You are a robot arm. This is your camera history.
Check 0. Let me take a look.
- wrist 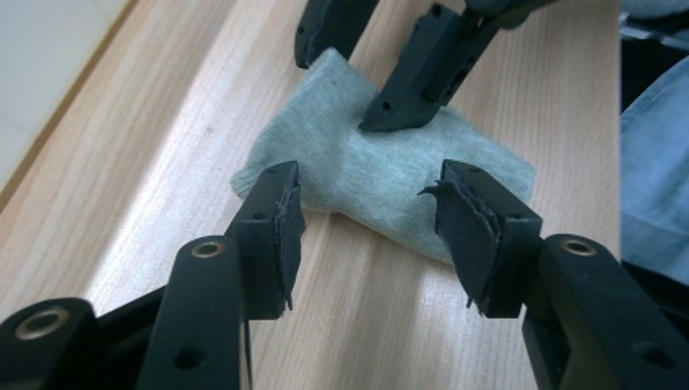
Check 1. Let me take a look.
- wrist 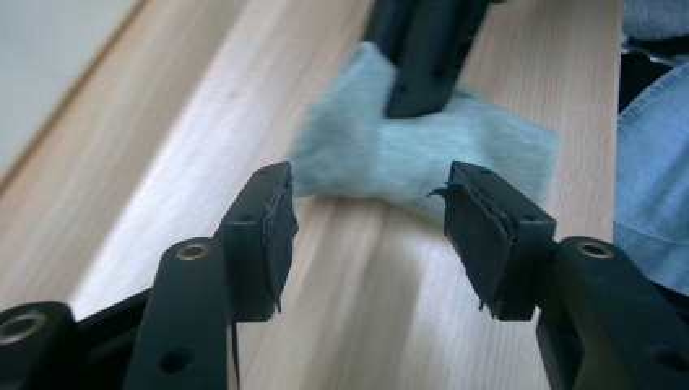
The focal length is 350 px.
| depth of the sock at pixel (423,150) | 10.6 cm |
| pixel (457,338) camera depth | 11.7 cm |
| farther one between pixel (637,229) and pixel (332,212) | Pixel (637,229) |
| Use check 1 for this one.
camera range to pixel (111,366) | 6.0 cm |
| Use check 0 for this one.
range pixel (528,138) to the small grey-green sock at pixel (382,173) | 6.7 cm |
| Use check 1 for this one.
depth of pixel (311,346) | 11.4 cm |
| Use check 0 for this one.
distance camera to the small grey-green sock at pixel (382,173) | 11.7 cm |
